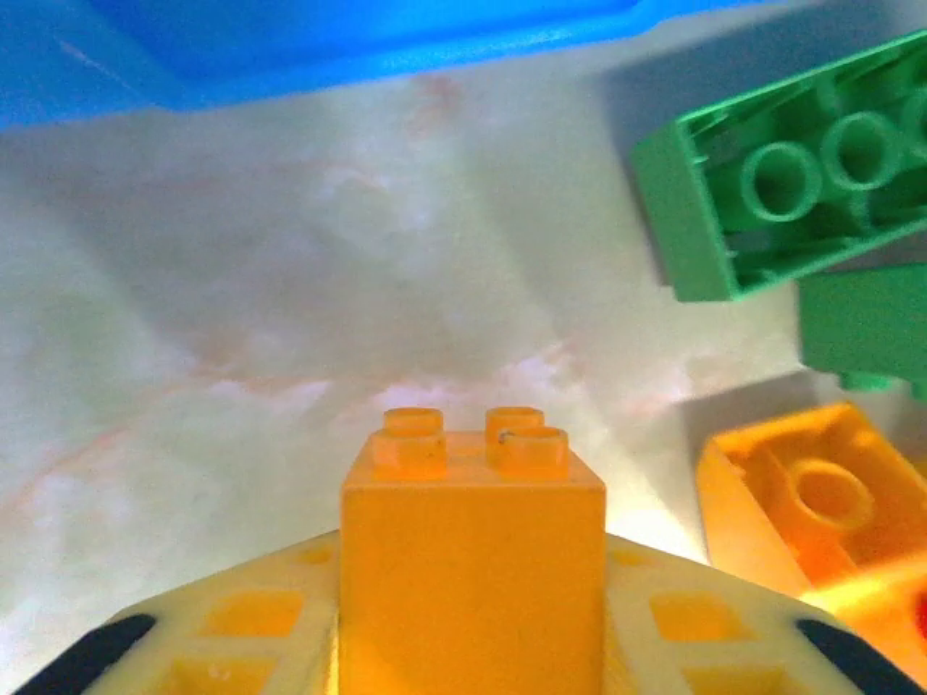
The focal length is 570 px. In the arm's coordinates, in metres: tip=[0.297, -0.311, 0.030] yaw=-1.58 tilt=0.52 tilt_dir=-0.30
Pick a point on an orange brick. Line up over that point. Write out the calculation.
Orange brick: at (472, 536)
Going straight down, the gripper lands at: (470, 524)
Gap right in the picture ~ -0.004 m
Gap up in the picture ~ 0.007 m, after correcting for the viewing angle (in raw pixels, the point is below the landing spot)
Picture right, in the arm's axes = (cos(yaw), sin(yaw)) = (cos(-1.58), sin(-1.58)) = (-0.009, -1.000)
Picture up, in the arm's axes = (-sin(yaw), cos(yaw)) = (1.000, -0.009)
Move = gap right * picture right + gap up * picture up = -0.004 * (-0.009, -1.000) + 0.007 * (1.000, -0.009) = (0.007, 0.004) m
Target = tip + move = (0.297, -0.311) + (0.007, 0.004) = (0.304, -0.307) m
Length of the move = sqrt(0.007**2 + 0.004**2) = 0.008 m
Lined up before moving (within 0.02 m)? 0.008 < 0.02, so yes
